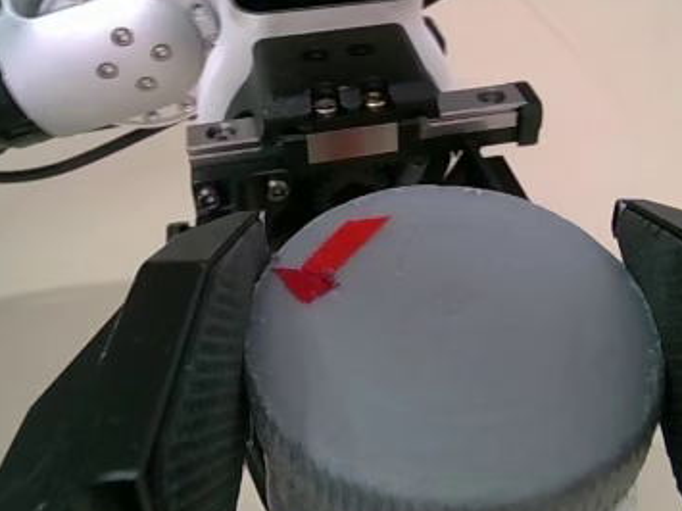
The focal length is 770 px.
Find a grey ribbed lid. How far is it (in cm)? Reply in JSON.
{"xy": [458, 406], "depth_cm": 7.9}
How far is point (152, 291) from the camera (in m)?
0.076
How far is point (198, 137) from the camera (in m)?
0.145
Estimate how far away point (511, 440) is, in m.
0.075
